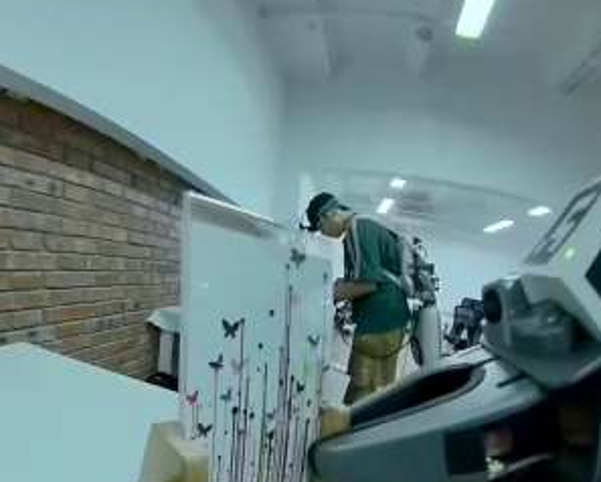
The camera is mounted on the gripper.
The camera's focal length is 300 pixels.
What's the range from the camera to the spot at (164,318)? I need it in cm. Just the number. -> 133.4
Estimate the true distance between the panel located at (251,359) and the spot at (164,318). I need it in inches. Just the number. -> 55.2
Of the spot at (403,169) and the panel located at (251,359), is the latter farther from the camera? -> No.
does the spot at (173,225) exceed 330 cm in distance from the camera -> No.
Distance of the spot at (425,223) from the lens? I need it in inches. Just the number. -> 182.8
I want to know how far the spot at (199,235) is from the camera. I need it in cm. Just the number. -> 11.0
